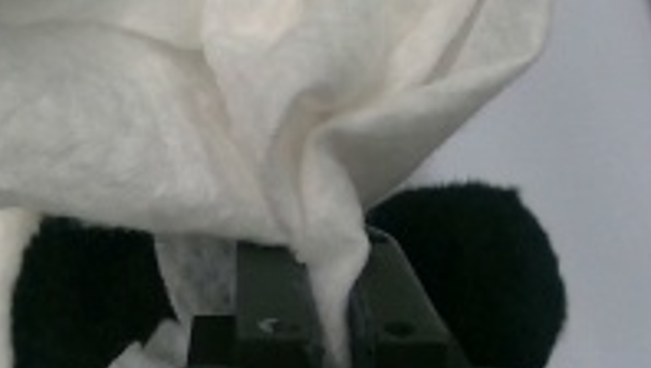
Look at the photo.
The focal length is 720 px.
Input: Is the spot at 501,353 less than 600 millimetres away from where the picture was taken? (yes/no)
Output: yes
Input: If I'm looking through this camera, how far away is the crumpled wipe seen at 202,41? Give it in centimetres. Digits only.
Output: 10.3
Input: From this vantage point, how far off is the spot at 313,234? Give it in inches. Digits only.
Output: 3.7
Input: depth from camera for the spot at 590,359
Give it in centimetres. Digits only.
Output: 25.2
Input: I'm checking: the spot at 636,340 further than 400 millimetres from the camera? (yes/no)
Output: no
